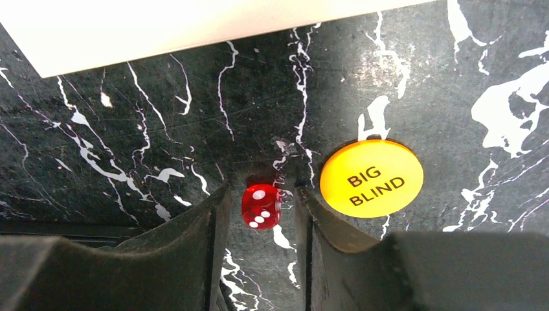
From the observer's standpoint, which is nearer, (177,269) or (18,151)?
(177,269)

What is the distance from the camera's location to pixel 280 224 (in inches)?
6.66

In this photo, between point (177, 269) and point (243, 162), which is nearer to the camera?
point (177, 269)

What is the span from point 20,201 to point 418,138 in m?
0.242

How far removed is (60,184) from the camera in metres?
0.168

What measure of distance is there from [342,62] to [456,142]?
2.50 inches

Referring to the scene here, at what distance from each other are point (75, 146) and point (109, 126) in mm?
29

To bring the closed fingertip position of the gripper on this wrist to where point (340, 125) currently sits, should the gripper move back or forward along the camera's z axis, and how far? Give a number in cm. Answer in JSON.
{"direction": "back", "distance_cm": 2.6}

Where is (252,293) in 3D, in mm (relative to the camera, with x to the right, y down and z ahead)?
(-18, 109, 226)

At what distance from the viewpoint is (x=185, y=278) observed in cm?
7.5

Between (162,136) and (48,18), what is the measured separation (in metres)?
0.063

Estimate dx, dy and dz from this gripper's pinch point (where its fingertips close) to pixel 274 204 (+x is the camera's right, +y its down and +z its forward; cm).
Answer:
(0.7, 0.6, -0.6)

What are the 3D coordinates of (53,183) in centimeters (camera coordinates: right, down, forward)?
(-13.5, 1.5, 16.9)

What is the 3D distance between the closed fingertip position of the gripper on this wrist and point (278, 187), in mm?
10

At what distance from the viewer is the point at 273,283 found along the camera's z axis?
213 millimetres

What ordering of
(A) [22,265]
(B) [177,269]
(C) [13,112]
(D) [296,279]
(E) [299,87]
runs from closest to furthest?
(A) [22,265] → (B) [177,269] → (E) [299,87] → (C) [13,112] → (D) [296,279]

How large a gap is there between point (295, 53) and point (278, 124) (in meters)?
0.032

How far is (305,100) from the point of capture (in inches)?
4.65

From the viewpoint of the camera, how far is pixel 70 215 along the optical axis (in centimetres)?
18.7

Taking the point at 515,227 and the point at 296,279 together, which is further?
the point at 296,279

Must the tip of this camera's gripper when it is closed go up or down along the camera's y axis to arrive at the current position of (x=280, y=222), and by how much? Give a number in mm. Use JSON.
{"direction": "down", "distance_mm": 21}

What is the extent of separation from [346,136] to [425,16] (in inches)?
2.11

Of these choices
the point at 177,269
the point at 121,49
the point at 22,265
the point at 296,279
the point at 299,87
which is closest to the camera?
the point at 22,265

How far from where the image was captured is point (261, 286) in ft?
0.713

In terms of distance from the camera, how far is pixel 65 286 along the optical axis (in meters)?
0.037

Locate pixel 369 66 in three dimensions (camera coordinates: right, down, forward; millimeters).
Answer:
(36, -35, 106)

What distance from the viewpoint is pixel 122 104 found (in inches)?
5.07
